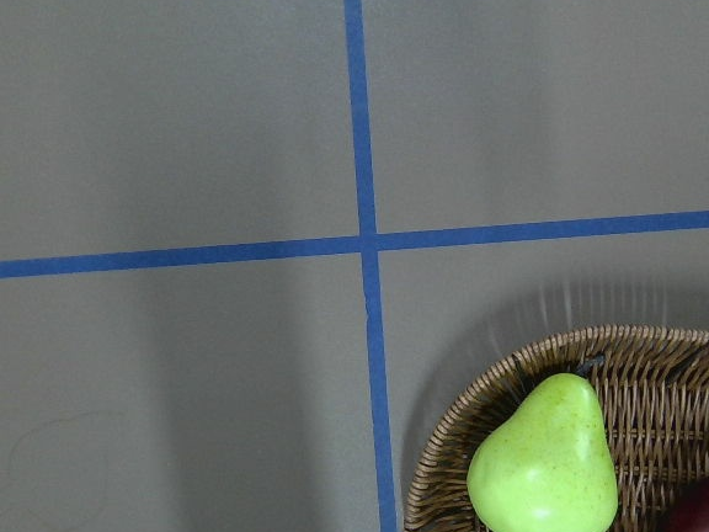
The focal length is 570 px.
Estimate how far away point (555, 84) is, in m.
0.33
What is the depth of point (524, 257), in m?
0.34
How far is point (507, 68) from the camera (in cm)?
32.9
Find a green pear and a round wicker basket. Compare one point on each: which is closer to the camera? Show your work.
Green pear: at (543, 489), depth ≈ 27.4 cm
Round wicker basket: at (668, 384), depth ≈ 33.5 cm
Depths: 27.4 < 33.5
Closer: green pear
